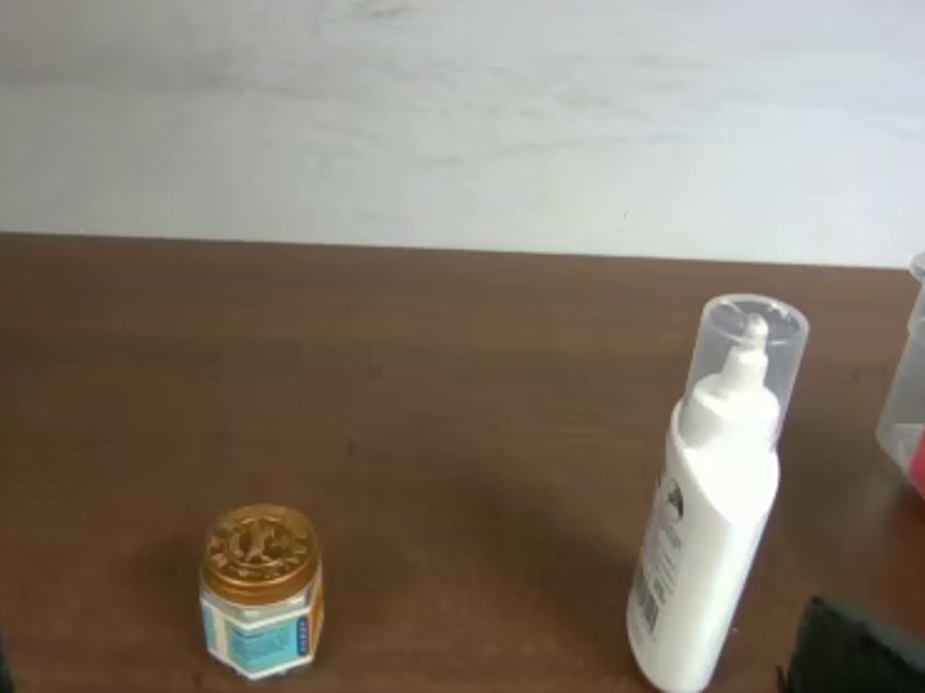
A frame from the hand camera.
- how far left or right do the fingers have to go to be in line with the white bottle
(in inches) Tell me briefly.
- For the white bottle: 3.7 inches right.
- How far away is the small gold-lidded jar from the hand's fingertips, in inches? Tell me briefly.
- 7.2 inches in a straight line.
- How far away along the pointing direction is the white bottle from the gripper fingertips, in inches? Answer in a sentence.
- I'd say 5.1 inches.
